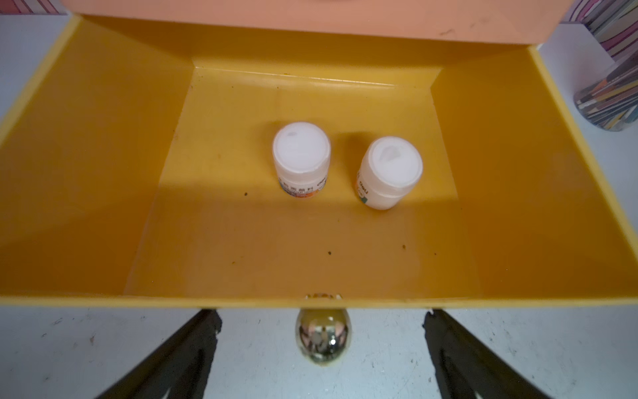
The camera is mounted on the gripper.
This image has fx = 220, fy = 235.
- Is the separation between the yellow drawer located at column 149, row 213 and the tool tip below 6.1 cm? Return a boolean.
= False
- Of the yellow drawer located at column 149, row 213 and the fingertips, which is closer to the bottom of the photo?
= The fingertips
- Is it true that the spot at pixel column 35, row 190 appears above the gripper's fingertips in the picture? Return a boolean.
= True
